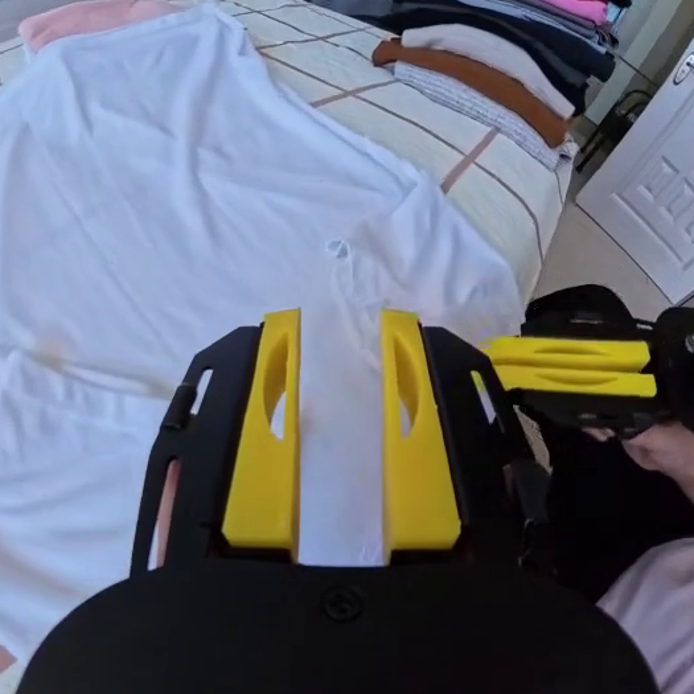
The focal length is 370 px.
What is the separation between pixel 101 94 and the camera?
34.2 centimetres

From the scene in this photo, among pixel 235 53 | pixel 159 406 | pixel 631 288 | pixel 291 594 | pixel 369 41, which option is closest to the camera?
pixel 291 594

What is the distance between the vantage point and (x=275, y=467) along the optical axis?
2.98 inches

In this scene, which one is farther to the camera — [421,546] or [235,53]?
[235,53]

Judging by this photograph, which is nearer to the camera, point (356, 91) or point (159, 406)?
point (159, 406)

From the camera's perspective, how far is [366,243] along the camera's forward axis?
34.0 cm

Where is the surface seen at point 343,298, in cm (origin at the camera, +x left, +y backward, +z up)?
(0.3, -30.9, 4.1)

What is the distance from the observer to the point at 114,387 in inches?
8.64

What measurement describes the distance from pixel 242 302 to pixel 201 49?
471 mm

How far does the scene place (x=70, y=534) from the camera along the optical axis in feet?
0.560

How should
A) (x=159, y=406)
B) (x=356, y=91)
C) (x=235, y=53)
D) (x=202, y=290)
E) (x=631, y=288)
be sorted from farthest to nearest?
1. (x=631, y=288)
2. (x=356, y=91)
3. (x=235, y=53)
4. (x=202, y=290)
5. (x=159, y=406)

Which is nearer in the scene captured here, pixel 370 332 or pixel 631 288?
pixel 370 332

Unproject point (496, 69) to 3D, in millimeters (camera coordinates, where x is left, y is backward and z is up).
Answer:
(-277, -520, 491)

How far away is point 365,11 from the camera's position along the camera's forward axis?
1883mm

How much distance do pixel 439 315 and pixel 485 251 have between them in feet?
0.431

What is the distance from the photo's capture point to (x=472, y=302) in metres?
0.364

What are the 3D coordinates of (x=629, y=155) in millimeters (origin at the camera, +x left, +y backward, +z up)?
(-1771, -1707, 1137)

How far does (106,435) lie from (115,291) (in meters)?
0.114

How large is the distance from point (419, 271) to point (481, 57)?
0.498 metres

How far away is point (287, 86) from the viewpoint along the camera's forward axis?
0.479m

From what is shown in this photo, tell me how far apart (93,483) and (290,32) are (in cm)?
90.4

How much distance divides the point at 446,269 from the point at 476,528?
0.335 m

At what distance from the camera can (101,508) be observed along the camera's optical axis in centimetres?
18.6
